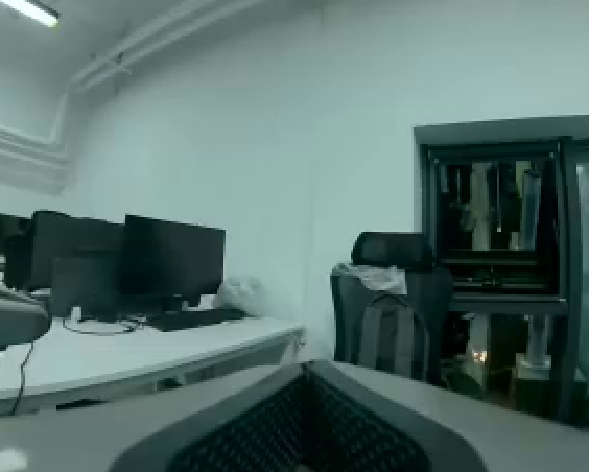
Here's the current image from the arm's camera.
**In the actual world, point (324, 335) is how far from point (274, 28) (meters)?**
approximately 2.39 meters

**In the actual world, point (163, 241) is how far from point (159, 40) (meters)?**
approximately 2.23 meters

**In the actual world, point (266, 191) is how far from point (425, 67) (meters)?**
approximately 1.30 meters

